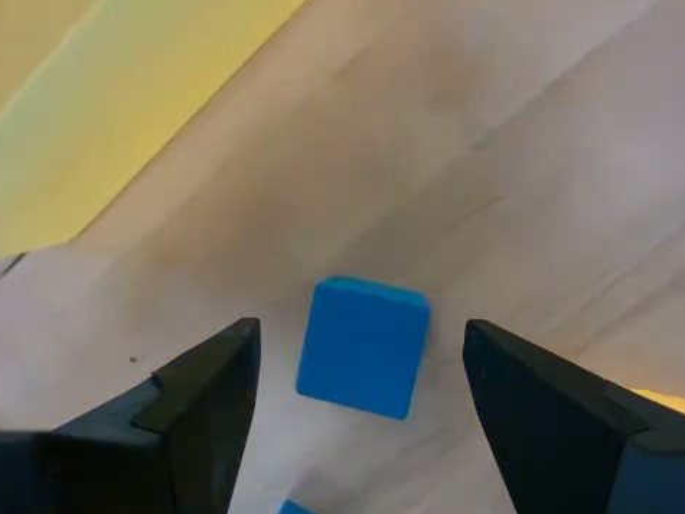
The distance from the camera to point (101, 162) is 0.127 m.
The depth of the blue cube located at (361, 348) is 0.129 m.
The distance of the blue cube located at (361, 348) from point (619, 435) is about 0.074 m.
